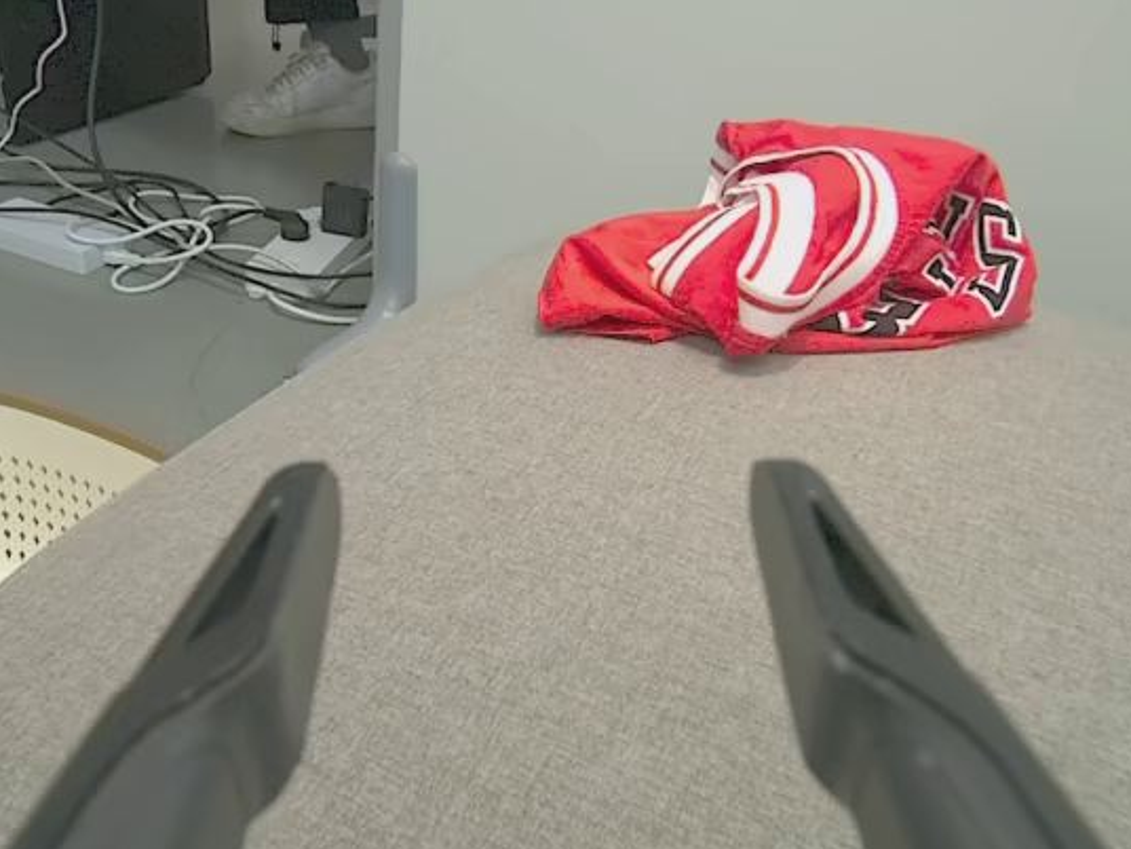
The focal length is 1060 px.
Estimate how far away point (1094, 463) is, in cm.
36.6
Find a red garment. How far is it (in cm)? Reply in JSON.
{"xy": [847, 248], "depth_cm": 42.1}
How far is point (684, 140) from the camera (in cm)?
87.8
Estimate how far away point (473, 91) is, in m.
0.96
